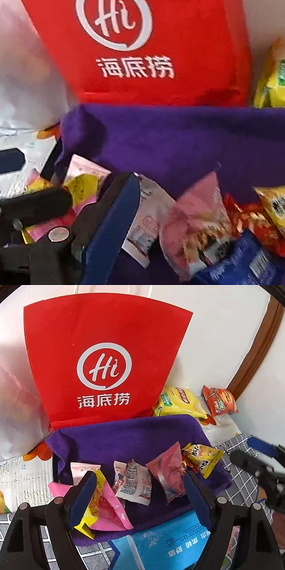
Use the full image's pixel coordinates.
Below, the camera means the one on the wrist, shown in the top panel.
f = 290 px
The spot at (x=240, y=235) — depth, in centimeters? 21.6 cm
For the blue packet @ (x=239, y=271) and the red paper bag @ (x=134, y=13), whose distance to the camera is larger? the red paper bag
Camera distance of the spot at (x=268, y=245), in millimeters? 216 mm
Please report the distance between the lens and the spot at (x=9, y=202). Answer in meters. 0.137 m
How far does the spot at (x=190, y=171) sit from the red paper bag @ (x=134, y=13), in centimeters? 16.8 cm
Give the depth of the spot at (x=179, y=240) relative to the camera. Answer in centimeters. 21.0 cm
